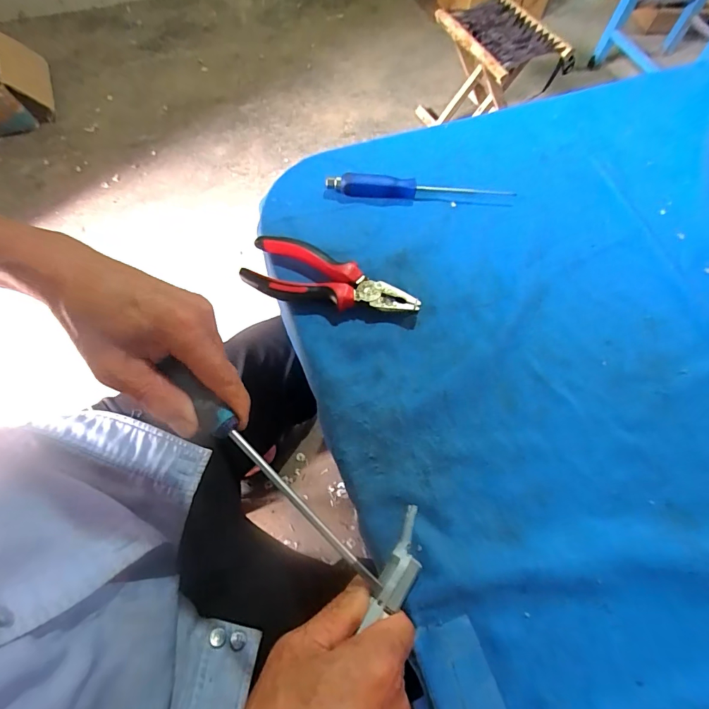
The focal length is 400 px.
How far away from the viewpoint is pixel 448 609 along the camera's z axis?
0.869ft

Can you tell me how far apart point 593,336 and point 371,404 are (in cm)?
20.9

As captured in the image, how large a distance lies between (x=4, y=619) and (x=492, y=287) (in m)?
0.43

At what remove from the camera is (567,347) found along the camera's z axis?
1.147 feet

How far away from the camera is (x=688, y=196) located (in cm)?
42.4

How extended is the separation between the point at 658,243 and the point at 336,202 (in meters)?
0.32

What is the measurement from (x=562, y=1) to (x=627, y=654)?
7.437ft

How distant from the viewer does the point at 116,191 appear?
1260 millimetres

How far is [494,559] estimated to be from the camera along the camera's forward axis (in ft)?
0.91

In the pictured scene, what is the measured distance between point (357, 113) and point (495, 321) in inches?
52.78

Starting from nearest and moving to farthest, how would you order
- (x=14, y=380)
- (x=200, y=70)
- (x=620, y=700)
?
1. (x=620, y=700)
2. (x=14, y=380)
3. (x=200, y=70)

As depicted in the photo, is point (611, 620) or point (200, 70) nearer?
point (611, 620)

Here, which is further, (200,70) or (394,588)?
(200,70)

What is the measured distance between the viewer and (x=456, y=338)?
1.146 feet

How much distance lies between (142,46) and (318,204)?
177.7cm

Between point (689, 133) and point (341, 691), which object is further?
point (689, 133)

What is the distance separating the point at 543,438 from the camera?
318mm

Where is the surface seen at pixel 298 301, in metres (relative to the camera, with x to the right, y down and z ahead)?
(-0.049, -0.047, 0.353)

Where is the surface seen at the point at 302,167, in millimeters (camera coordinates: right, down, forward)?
(-54, -197, 421)

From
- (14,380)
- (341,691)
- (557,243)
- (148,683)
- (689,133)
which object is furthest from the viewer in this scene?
(14,380)

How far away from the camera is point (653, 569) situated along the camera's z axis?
0.895 feet

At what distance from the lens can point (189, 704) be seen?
32.7cm

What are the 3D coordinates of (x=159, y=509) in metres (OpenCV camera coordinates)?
(-0.188, 0.149, 0.387)
